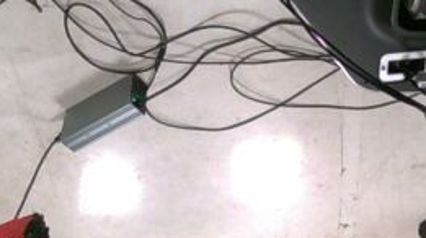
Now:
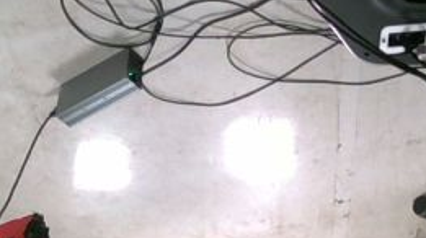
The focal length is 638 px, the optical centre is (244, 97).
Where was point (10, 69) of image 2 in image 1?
[16, 95]
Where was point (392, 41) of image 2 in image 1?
[392, 68]
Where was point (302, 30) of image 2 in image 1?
[305, 55]
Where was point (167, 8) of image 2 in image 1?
[170, 35]
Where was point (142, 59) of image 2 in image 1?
[146, 85]
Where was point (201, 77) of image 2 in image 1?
[204, 102]
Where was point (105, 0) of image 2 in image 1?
[108, 27]
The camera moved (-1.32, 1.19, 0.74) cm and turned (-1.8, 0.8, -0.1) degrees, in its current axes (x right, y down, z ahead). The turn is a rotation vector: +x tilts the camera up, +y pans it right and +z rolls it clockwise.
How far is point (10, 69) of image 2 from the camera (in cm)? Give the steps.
Match in image 1: (16, 95)
Lens distortion: small
With the camera's turn undone = (16, 95) rotated by (1.8, -0.8, 0.1) degrees = (6, 74)
Disparity in y = 74 - 69 = 5 px, too small to triangulate
Estimated depth ≈ 142.3 cm
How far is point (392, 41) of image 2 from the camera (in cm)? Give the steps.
Match in image 1: (392, 68)
Lens distortion: small
With the camera's turn undone = (392, 68) rotated by (1.8, -0.8, 0.1) degrees = (383, 48)
Disparity in x = 383 - 392 = -9 px, too small to triangulate
Estimated depth ≈ 100.3 cm
